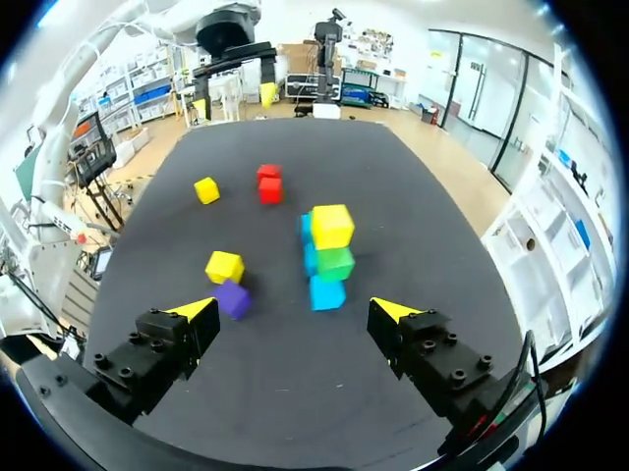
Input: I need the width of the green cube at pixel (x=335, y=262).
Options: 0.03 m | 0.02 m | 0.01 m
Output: 0.03 m
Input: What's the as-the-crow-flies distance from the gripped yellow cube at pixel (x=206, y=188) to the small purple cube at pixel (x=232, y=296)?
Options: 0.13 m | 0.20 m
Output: 0.20 m
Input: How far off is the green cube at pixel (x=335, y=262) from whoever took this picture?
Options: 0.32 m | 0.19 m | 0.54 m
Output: 0.19 m
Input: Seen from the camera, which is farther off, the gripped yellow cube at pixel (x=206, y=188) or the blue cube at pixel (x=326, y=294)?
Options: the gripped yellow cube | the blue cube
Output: the gripped yellow cube
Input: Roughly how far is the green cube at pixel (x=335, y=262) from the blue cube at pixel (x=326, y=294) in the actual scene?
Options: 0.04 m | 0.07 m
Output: 0.04 m
